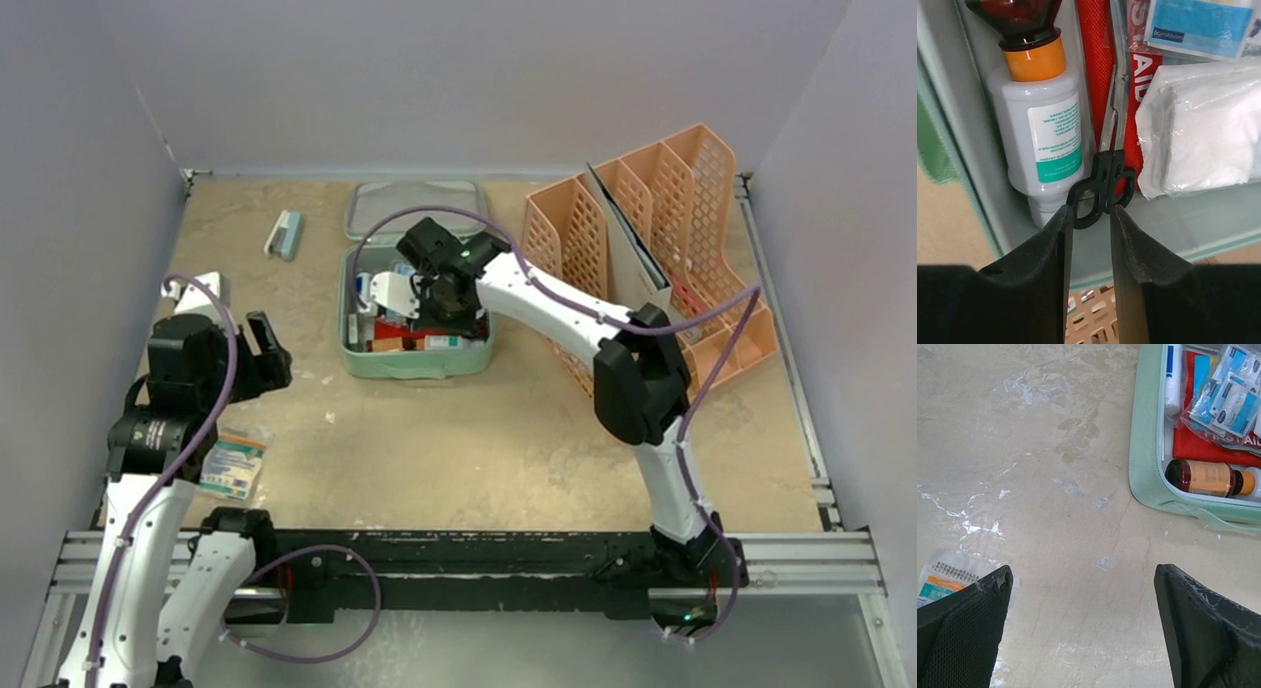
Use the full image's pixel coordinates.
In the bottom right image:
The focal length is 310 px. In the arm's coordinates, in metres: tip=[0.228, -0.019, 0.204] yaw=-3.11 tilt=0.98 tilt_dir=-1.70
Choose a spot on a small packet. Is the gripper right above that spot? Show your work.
Small packet: pixel (944, 584)
Where the gripper would land: (1056, 564)
Gap right in the image ≈ -0.111 m
Gap up in the image ≈ -0.021 m
Image right, in the arm's axes = (cos(yaw), sin(yaw)) = (cos(-3.11), sin(-3.11)) = (-1.000, -0.032)
Image up, in the arm's axes = (-sin(yaw), cos(yaw)) = (0.032, -1.000)
Move = gap right × image right + gap up × image up = -0.111 × (-1.000, -0.032) + (-0.021) × (0.032, -1.000) = (0.110, 0.025) m
Target = tip + move = (0.228, -0.019) + (0.110, 0.025) = (0.338, 0.006) m
Length of the move = √(0.110² + 0.025²) = 0.113 m
Lined up (within 0.02 m)? 0.113 ≥ 0.02, so no
